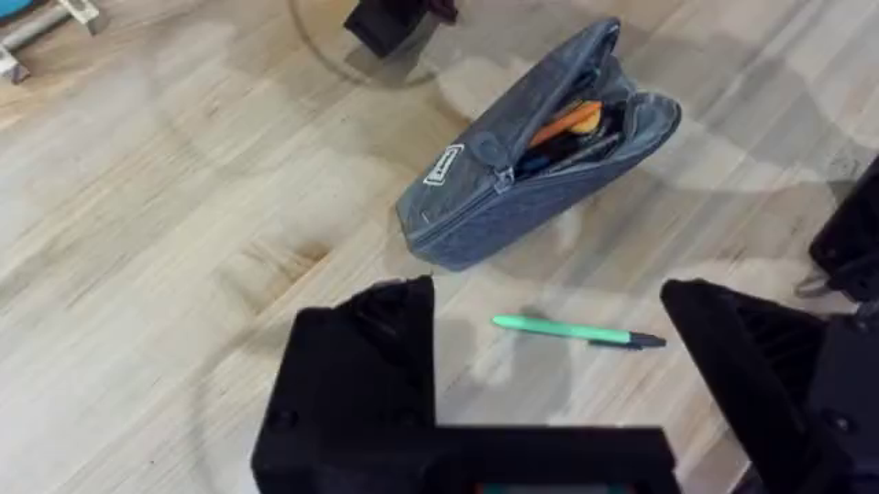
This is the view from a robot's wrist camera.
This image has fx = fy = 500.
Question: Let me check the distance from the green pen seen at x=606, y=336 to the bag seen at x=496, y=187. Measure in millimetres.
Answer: 169 mm

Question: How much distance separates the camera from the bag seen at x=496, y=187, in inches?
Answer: 12.7 in

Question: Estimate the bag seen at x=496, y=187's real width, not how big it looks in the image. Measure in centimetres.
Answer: 9.1 cm

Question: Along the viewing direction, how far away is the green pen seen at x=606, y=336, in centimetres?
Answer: 40.3 cm

